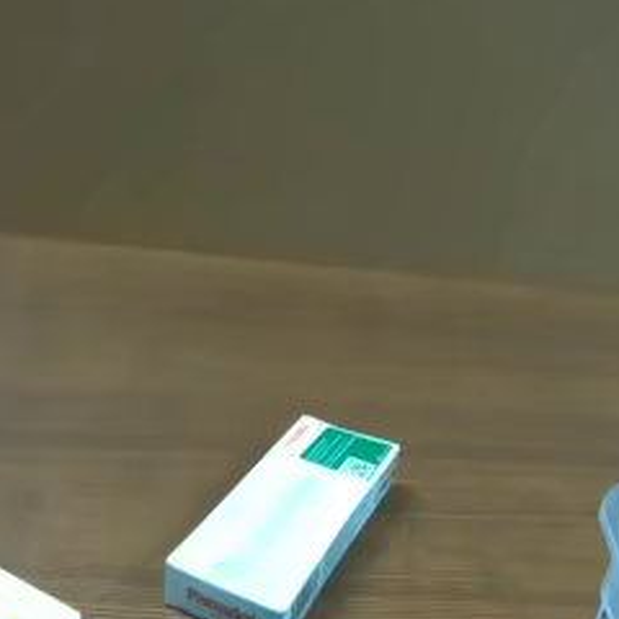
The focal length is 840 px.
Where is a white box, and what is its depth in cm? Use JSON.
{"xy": [248, 571], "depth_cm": 30.5}
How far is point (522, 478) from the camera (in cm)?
42.2
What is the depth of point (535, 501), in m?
0.41
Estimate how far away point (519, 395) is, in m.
0.49
